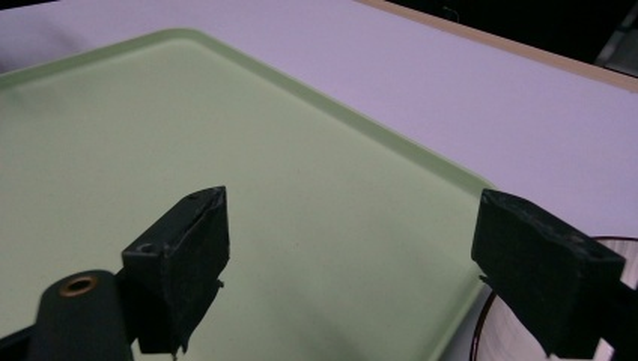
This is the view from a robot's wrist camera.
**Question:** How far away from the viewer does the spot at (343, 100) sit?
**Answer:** 28.3 centimetres

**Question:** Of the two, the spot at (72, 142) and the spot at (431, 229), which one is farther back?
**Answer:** The spot at (72, 142)

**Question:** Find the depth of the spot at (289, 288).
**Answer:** 16.3 centimetres

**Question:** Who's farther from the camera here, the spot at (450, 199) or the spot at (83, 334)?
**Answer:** The spot at (450, 199)

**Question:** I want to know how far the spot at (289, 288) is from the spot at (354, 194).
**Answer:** 7.1 centimetres

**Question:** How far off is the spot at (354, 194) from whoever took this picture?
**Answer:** 20.5 centimetres

